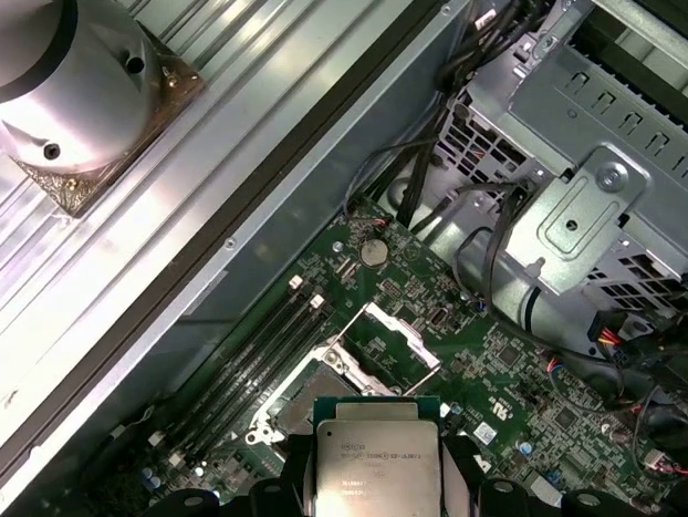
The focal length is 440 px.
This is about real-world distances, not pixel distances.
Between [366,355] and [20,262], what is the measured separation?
0.30 m

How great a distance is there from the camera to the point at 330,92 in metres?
0.19

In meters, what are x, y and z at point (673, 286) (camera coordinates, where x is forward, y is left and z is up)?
(0.251, -0.192, -0.016)

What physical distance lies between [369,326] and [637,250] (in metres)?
0.17

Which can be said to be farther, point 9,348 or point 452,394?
point 9,348

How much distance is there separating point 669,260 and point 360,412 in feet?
0.68

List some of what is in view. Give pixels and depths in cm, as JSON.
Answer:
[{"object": "cpu cover", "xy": [386, 350], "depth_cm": 31.9}]

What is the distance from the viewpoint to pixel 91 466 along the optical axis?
0.892 ft

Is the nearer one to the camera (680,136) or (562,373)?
(680,136)

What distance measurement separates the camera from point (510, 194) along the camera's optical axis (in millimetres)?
268

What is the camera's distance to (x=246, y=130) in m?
0.37

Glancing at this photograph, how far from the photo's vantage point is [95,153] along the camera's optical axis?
0.35 m

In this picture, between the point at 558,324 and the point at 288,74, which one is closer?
the point at 558,324

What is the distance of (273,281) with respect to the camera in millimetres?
325

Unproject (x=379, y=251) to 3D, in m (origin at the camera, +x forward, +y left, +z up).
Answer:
(0.323, -0.026, 0.005)

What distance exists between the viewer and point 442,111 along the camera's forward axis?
30.9 centimetres

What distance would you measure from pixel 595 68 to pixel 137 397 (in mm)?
340

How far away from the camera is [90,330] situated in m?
0.35
